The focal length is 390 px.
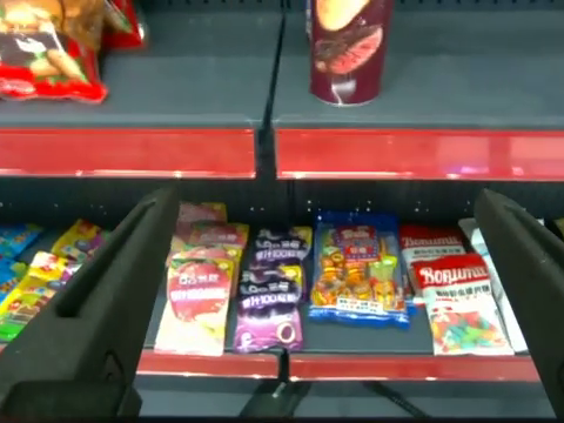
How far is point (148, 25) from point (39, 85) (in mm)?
194

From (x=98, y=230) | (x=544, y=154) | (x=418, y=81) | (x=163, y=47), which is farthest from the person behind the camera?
(x=98, y=230)

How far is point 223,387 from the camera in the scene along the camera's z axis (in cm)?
94.5

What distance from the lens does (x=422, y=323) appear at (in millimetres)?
622

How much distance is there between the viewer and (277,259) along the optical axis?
2.337ft

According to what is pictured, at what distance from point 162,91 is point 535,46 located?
1.342 feet

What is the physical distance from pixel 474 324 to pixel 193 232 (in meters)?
0.536

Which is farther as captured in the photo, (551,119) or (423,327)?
(423,327)

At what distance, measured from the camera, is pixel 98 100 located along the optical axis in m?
0.365

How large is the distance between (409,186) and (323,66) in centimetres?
46.6

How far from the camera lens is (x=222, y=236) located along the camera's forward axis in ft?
2.479

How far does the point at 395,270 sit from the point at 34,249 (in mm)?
712

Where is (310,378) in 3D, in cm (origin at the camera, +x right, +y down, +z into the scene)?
(4.7, 27.0, 61.5)

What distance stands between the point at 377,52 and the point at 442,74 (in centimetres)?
10.5

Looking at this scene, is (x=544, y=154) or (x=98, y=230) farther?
(x=98, y=230)

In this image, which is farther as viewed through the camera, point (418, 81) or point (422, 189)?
point (422, 189)

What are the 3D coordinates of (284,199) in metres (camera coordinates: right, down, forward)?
(0.007, -0.024, 0.761)

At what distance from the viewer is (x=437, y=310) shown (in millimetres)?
616

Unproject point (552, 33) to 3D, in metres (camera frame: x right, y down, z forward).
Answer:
(0.326, -0.214, 0.449)

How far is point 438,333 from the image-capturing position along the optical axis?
60.3 cm

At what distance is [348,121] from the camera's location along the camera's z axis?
31.2 centimetres

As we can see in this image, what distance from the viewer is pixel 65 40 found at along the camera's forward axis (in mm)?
368

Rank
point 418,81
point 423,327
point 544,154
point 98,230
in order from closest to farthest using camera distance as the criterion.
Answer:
point 544,154
point 418,81
point 423,327
point 98,230
